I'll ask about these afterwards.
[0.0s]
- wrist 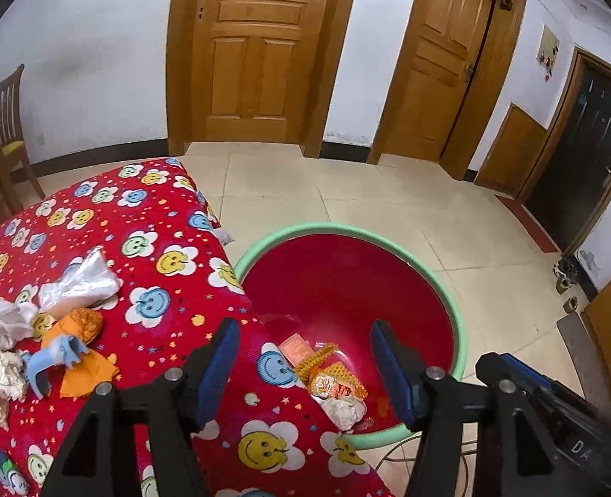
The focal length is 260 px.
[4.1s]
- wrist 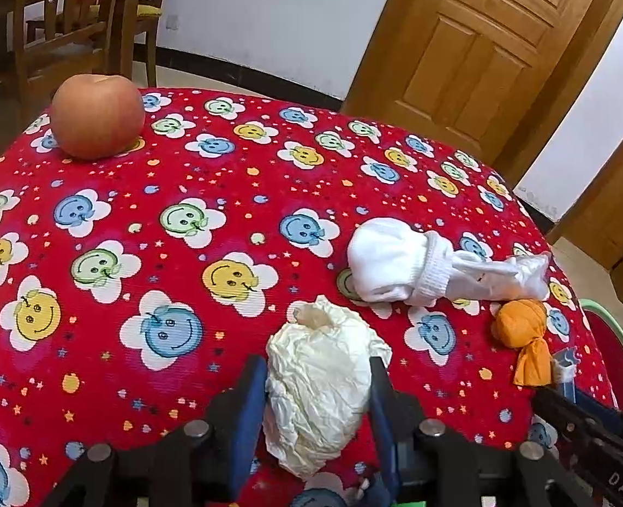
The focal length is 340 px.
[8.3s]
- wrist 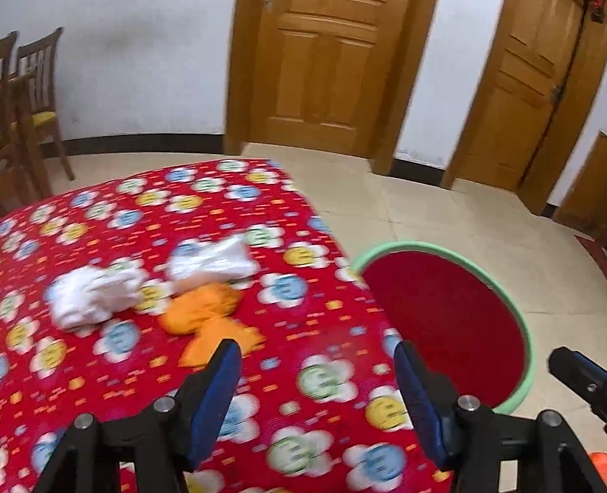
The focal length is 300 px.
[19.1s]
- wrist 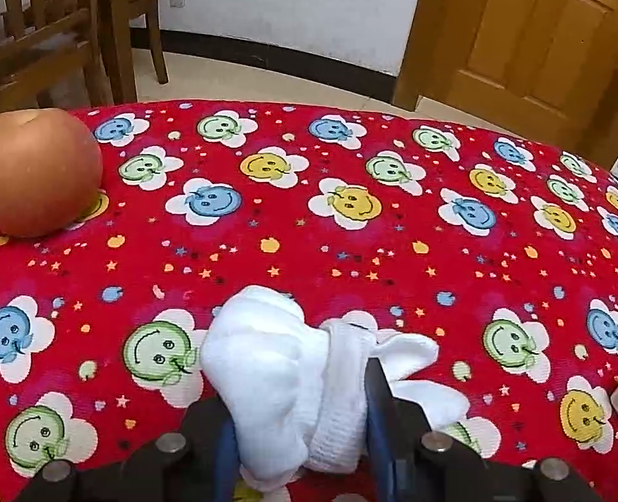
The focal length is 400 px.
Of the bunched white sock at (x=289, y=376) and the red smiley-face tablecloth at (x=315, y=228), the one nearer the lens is the bunched white sock.
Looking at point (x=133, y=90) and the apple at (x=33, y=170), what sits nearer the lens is the apple at (x=33, y=170).
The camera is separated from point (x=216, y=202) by 0.2 meters.
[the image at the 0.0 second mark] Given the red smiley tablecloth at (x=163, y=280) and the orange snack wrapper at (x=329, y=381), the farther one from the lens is the orange snack wrapper.
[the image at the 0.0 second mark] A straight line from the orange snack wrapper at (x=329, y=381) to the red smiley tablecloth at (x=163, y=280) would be 0.3 meters long.
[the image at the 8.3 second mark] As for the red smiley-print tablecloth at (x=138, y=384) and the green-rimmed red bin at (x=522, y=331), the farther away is the green-rimmed red bin.
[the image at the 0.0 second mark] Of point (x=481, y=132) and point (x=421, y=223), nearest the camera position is point (x=421, y=223).
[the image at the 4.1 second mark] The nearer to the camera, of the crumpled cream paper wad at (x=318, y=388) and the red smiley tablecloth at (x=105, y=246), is the crumpled cream paper wad.
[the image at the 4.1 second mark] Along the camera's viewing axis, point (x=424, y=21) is 1.3 meters out.
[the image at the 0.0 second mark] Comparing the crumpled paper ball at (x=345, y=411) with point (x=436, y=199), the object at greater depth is point (x=436, y=199).
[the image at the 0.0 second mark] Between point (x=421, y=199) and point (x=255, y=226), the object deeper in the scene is point (x=421, y=199).
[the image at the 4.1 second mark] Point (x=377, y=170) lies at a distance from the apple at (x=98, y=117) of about 0.2 meters.
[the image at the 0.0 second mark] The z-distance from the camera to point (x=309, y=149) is 1.6 meters.
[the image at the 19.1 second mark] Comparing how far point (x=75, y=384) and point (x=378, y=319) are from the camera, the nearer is point (x=75, y=384).
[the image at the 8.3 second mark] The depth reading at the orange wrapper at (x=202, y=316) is 0.2 meters.
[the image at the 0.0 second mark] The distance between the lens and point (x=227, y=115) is 1.5 meters.
